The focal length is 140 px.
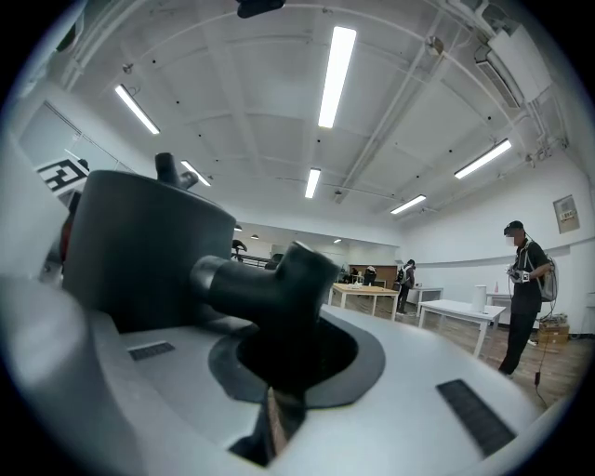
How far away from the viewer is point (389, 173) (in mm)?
3146

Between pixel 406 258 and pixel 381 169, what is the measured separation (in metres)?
3.583

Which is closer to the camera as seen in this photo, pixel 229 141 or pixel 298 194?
pixel 229 141

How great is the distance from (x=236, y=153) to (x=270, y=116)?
5.742 feet

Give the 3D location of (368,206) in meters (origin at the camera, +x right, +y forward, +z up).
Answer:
(2.629, 5.020, 1.085)

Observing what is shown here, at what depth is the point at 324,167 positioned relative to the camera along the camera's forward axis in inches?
146.01

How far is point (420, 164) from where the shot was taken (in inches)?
96.66

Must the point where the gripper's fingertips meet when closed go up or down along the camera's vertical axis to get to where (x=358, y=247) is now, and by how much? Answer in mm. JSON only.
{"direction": "down", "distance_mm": 613}

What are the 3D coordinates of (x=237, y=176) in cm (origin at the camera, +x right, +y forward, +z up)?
(-223.8, 457.9, 211.5)

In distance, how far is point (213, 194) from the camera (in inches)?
200.78

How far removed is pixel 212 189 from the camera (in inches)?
202.03

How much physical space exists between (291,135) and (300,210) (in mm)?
2662

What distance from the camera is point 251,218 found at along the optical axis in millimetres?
4972

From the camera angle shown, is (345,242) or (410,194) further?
(345,242)

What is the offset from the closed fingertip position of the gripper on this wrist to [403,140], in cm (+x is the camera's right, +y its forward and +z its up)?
(208.9, 201.1, 194.5)

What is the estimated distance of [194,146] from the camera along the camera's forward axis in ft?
10.826

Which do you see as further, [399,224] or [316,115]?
[399,224]

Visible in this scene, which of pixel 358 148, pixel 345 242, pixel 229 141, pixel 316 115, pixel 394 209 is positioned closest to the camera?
pixel 316 115

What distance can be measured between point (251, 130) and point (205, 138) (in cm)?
148.5

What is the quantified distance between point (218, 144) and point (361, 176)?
409.2 centimetres

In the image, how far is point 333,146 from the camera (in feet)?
9.626

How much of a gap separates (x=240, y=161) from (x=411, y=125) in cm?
451.9

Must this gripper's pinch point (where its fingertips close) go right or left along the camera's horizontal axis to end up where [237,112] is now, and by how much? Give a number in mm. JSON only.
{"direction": "left", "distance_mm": 1334}

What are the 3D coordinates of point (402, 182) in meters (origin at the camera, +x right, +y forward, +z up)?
(2.843, 3.281, 1.463)

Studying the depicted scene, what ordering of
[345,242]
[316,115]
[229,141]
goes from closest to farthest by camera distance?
[316,115] → [229,141] → [345,242]

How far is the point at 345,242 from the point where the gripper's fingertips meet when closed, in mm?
6802

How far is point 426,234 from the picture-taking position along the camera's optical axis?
383.3 centimetres
